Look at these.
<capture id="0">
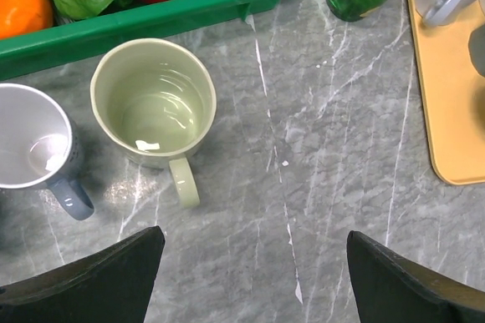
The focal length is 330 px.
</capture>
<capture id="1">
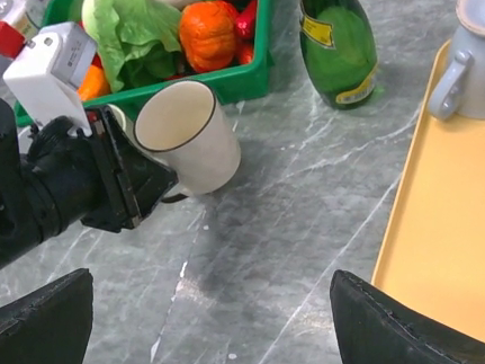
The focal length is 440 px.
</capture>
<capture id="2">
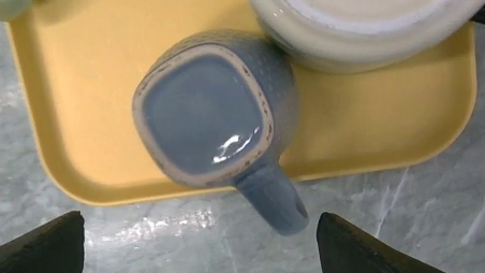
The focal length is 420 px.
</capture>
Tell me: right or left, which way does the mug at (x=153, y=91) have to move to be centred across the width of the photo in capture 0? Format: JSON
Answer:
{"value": "right"}
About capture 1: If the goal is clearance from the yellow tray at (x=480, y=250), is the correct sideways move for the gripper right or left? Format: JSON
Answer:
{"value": "left"}
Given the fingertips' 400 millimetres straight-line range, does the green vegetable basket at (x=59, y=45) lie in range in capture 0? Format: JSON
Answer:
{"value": true}
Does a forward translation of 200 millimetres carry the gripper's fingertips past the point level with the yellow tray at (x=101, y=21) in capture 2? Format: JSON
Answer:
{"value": true}
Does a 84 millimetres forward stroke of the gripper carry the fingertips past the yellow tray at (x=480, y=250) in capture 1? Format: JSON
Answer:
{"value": false}
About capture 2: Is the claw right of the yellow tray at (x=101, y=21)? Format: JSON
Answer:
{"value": true}
